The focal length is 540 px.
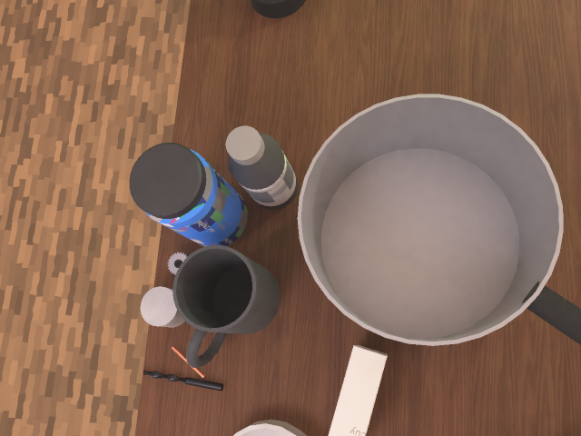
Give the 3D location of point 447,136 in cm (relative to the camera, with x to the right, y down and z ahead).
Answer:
(14.6, -7.6, 50.3)

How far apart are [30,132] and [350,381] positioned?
4.007 ft

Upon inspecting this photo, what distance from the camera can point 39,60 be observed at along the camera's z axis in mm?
1412

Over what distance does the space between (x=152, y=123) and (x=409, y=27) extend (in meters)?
0.868

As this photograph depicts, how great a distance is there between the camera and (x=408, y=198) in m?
0.534

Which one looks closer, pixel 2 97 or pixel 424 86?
pixel 424 86

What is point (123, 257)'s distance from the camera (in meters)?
1.245

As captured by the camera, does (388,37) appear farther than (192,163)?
Yes

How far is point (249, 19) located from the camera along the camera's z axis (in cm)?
61.6

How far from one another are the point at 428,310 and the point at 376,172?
0.145 m

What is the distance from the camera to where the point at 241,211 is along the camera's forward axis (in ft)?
1.756

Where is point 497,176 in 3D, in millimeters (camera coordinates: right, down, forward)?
(196, -39, 508)

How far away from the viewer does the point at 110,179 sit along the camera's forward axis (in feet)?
4.256

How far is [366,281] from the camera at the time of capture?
52.3 cm

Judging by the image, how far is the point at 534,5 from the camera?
561 millimetres

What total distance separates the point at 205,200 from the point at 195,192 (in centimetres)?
1.8

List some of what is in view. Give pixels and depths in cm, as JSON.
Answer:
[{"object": "jar", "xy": [187, 195], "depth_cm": 42.4}, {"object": "bottle", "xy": [260, 167], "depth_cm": 45.9}, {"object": "cylinder", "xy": [160, 308], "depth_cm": 52.0}]

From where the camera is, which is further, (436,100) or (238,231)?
(238,231)
